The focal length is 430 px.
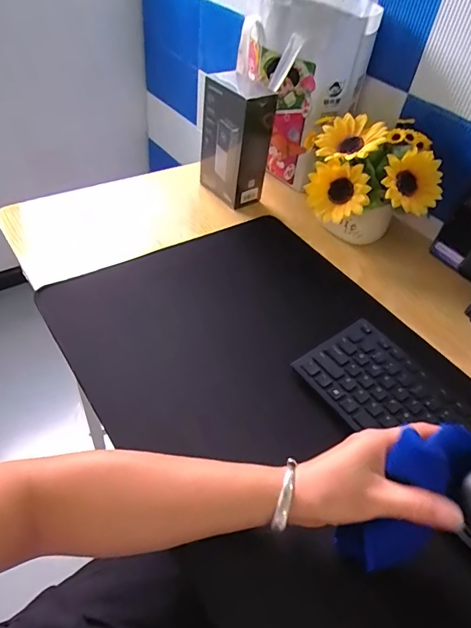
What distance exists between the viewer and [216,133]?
2.255 ft

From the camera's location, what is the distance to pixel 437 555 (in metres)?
0.387

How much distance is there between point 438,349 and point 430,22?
1.512 feet

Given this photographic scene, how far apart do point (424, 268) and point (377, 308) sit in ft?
0.346

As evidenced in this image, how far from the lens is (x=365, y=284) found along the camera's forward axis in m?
0.628

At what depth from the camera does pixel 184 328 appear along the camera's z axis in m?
0.611

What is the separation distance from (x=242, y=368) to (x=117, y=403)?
19.5 cm

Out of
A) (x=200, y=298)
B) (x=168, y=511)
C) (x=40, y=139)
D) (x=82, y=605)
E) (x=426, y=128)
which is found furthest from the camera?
(x=40, y=139)

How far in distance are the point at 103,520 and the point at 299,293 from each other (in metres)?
0.416

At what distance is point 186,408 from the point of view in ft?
2.220

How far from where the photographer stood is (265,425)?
2.327ft

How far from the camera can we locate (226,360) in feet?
2.158

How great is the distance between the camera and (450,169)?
0.666 meters

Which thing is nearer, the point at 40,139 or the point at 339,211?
the point at 339,211

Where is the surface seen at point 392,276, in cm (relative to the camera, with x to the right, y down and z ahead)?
(24.6, -5.9, 66.9)

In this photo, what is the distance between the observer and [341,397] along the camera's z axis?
1.536 feet

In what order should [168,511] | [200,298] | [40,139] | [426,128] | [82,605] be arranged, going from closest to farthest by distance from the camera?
[168,511] → [82,605] → [200,298] → [426,128] → [40,139]

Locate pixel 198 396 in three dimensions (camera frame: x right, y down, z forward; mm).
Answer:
(-59, 129, 673)

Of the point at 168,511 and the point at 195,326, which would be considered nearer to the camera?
the point at 168,511

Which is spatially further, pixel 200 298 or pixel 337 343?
pixel 200 298

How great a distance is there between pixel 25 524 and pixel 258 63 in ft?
2.358

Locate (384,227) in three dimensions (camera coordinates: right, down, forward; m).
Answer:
(0.244, -0.142, 0.703)

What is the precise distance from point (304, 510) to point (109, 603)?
280 millimetres
